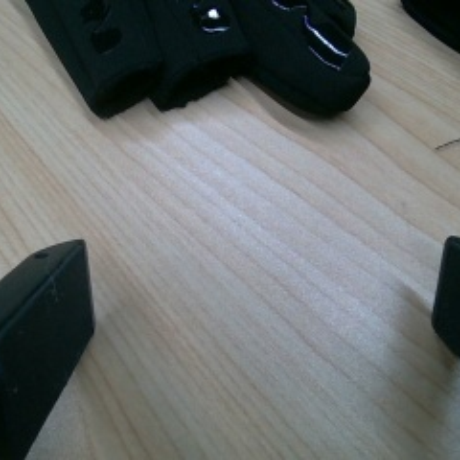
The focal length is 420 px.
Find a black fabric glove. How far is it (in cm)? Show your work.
Location: (311, 66)
Opposite edges: (255, 57), (365, 57)
Size in pixels = 365 - 255 = 110 px
True size ≈ 3.3 cm
Depth = focal length * true size / size in pixels = 420 * 3.3 / 110 = 12.6 cm
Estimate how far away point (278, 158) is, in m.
0.125
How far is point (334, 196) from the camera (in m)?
0.118
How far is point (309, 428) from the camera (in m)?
0.090
